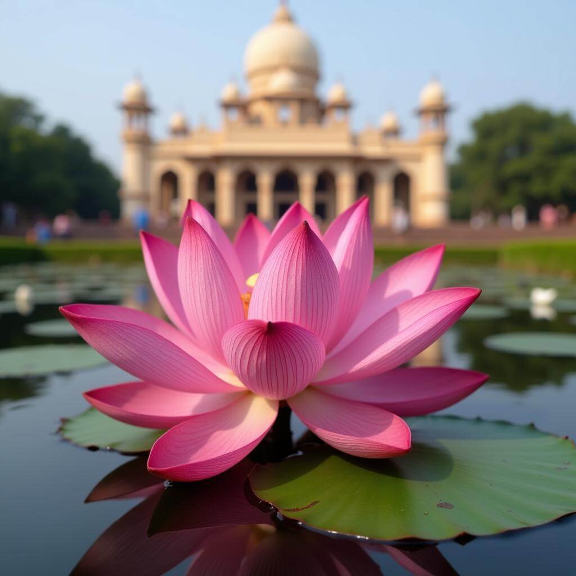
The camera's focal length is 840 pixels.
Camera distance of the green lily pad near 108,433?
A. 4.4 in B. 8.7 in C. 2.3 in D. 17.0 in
D
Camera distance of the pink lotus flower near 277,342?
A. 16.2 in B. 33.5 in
A
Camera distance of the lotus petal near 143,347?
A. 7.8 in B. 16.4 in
B
